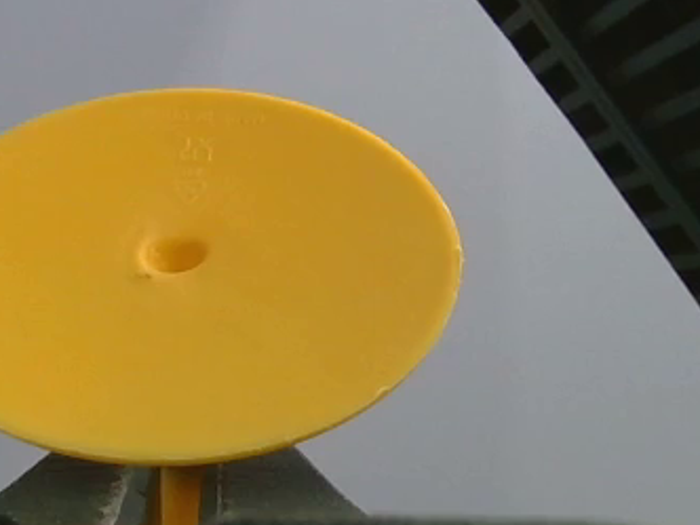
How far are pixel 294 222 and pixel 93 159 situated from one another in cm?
3.2

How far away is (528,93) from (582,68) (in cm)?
196.9

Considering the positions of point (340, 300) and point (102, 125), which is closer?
point (340, 300)

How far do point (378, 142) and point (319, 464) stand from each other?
0.53m

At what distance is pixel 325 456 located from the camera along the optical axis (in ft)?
2.07

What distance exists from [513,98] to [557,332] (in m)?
0.19

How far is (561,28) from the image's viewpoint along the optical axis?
254.6cm

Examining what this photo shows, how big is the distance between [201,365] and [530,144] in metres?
0.63

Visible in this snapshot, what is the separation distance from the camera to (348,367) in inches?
3.71

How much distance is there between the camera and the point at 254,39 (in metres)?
0.66

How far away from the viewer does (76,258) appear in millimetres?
104

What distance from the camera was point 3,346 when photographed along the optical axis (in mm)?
92

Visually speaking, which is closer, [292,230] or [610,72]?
[292,230]

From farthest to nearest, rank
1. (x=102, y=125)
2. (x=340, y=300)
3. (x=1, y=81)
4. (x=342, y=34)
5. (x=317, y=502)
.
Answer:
(x=342, y=34) → (x=1, y=81) → (x=102, y=125) → (x=340, y=300) → (x=317, y=502)

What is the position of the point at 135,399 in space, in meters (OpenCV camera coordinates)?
(-0.024, 0.015, 0.089)

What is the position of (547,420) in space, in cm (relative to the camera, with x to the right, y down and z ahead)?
(15.1, 12.3, 67.1)

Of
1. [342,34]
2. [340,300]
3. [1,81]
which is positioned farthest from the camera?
[342,34]

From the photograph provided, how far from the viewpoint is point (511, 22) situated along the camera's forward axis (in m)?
2.73

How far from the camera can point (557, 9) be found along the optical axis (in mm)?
2553

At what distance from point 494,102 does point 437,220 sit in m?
0.60

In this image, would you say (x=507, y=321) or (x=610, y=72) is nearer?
(x=507, y=321)

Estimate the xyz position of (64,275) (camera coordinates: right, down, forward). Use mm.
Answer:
(-36, 2, 102)

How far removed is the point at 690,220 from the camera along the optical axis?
2577 millimetres
